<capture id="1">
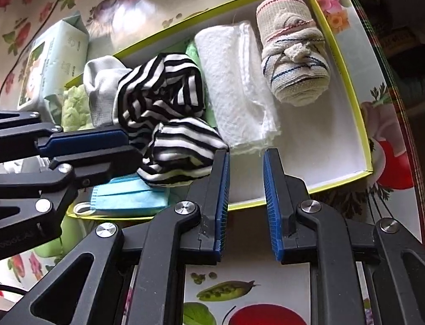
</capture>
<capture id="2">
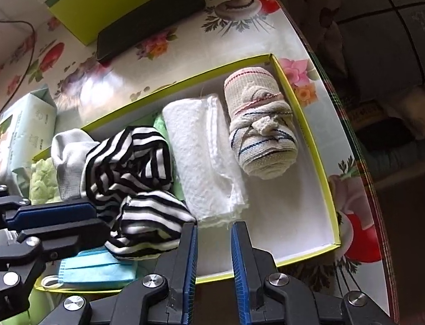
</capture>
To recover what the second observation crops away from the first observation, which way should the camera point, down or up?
down

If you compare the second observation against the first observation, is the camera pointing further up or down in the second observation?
up

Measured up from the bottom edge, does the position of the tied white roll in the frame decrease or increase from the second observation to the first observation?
increase

